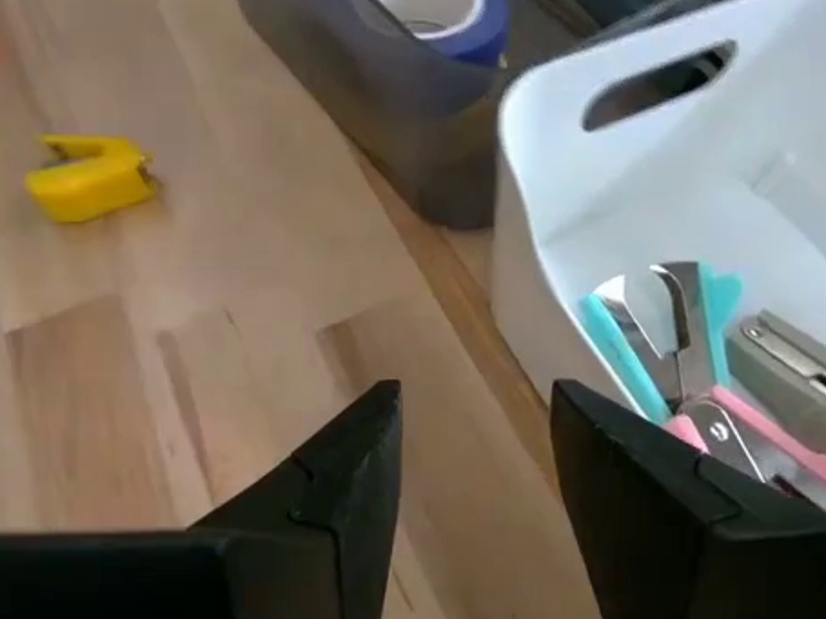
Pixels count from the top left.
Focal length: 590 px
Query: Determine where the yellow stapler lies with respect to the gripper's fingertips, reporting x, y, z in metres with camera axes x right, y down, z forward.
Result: (-0.128, -0.061, 0.095)
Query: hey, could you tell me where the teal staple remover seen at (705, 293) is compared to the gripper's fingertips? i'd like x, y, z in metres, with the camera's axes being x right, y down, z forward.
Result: (0.073, -0.021, 0.071)
